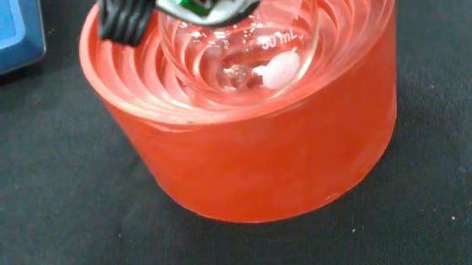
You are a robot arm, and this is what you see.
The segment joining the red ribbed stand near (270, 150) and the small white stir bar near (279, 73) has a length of 2.7 centimeters.
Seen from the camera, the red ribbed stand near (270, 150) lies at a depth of 13.5 centimeters.
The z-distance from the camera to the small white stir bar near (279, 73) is 15.0 centimeters.
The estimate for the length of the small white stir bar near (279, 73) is 1.3 centimeters.
